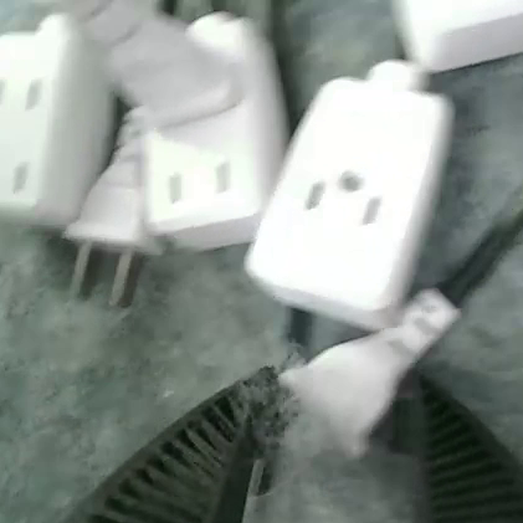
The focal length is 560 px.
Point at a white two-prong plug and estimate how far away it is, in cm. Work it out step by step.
Pixel: (352, 380)
Edge pixels: (318, 416), (445, 297)
Size in the image = sqrt((445 - 318)^2 + (416 - 297)^2) = 174 px
True size: about 3.9 cm
Distance from the camera = focal length * true size / size in the image = 560 * 3.9 / 174 = 12.6 cm
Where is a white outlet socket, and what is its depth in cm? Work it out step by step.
Pixel: (349, 210)
Edge pixels: (312, 311), (412, 64)
Size in the image = sqrt((412 - 312)^2 + (311 - 64)^2) = 266 px
True size: about 5.8 cm
Distance from the camera = focal length * true size / size in the image = 560 * 5.8 / 266 = 12.2 cm
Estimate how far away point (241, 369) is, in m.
0.14
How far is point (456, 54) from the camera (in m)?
0.12
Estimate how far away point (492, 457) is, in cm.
10.1
